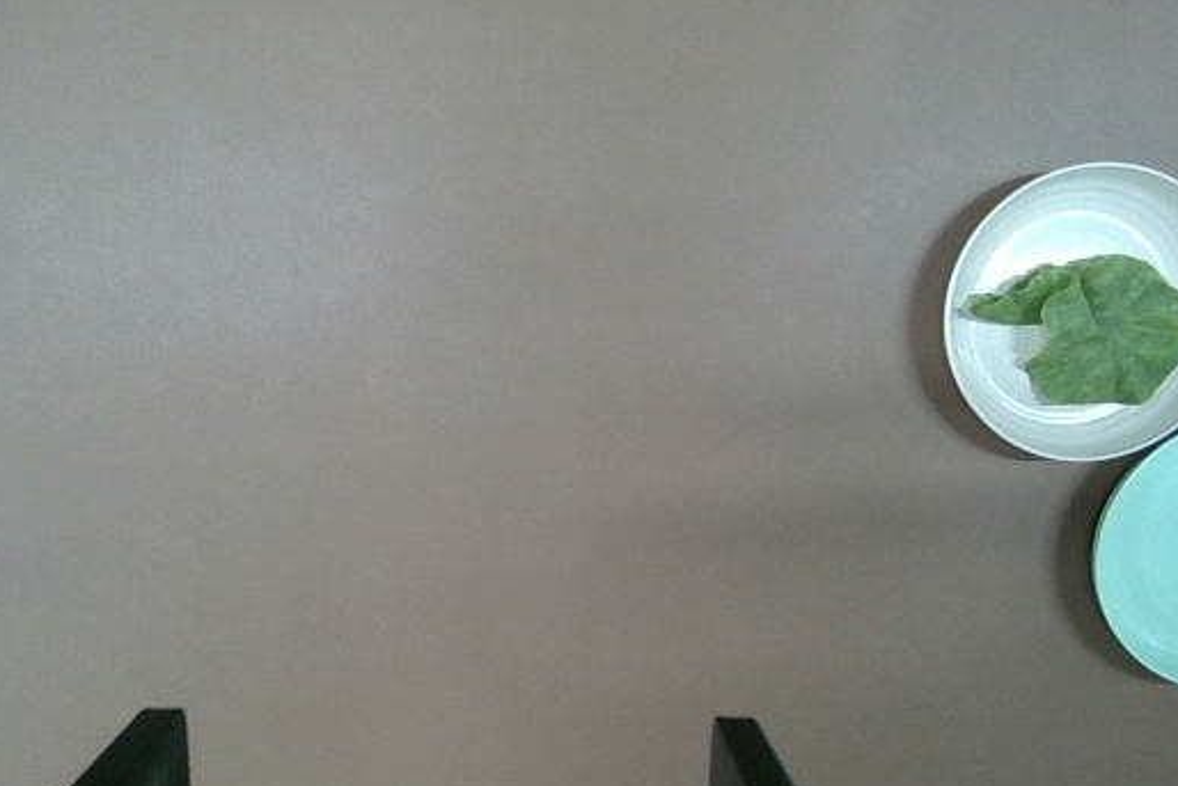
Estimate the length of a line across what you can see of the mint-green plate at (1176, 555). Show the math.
Real span: about 16.6 cm
Edges: (1161, 445), (1161, 677)
Span in pixels = 677 - 445 = 232 px
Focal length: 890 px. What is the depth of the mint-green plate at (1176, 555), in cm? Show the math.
Depth = focal length * real span / span in pixels = 890 * 16.6 / 232 = 63.7 cm
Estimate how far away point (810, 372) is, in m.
0.620
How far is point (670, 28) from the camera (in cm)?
58.7
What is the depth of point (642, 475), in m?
0.632
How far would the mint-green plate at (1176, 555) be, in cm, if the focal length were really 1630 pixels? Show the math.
Depth = focal length * real span / span in pixels = 1630 * 16.6 / 232 = 116.6 cm
